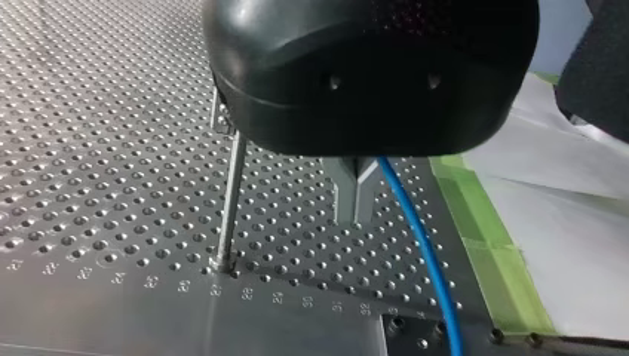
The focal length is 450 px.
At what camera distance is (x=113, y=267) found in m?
0.286

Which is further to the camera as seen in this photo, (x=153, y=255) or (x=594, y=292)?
(x=594, y=292)

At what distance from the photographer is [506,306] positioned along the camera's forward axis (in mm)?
337

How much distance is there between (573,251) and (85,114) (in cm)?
46.3

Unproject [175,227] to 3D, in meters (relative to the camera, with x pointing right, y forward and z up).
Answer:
(-0.104, 0.325, -0.026)

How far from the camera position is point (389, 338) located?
0.283 meters

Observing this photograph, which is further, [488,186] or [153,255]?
[488,186]

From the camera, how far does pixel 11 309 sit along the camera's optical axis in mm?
248

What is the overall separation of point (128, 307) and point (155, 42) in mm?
418

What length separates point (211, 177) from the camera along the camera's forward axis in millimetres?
380

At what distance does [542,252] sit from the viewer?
0.401m

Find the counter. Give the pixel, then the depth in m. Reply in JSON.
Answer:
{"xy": [91, 149], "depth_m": 0.376}

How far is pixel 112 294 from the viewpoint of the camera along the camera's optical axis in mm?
271

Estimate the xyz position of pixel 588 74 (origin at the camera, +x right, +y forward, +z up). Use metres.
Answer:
(0.453, 0.763, 0.198)

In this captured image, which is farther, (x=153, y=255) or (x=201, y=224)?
(x=201, y=224)

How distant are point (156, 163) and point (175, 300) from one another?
14.5 centimetres

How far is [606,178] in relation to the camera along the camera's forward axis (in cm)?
56.9

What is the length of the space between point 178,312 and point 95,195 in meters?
0.124
